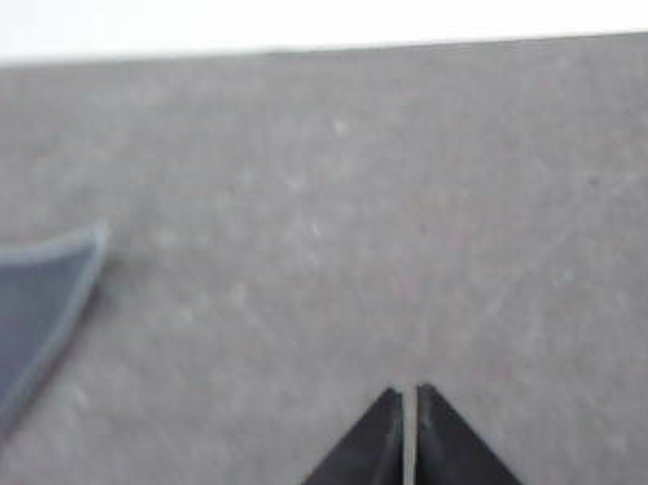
Given the point at (162,189) and the point at (604,403), the farther one from the lens is the point at (162,189).
The image puts the point at (259,147) at a depth of 21.3 in.
The distance from the camera to the point at (152,278) comes out to 16.1 in.
